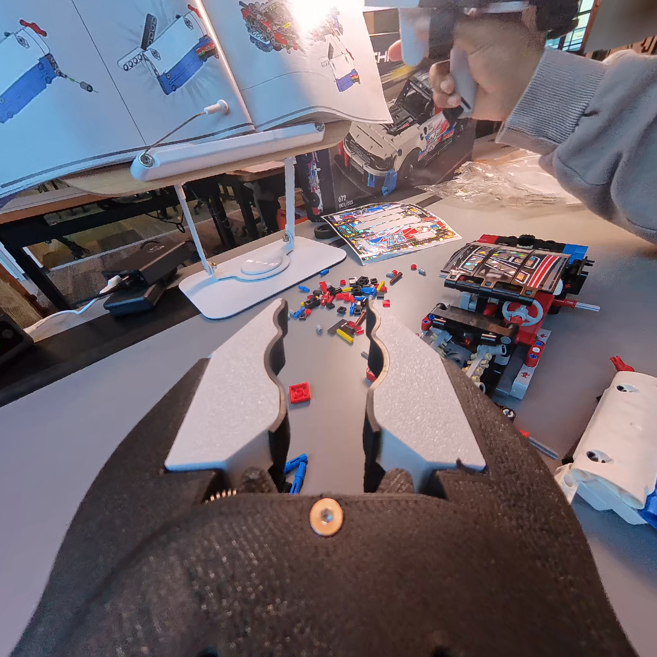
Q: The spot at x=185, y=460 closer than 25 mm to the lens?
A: no
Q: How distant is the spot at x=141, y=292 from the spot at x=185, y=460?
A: 384 mm
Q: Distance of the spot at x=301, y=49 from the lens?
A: 298 mm
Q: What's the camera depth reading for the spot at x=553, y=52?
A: 257 mm
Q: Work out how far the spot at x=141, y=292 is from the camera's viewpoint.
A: 369 mm
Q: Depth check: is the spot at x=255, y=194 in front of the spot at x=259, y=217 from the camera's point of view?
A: yes
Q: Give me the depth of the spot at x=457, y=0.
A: 246 mm
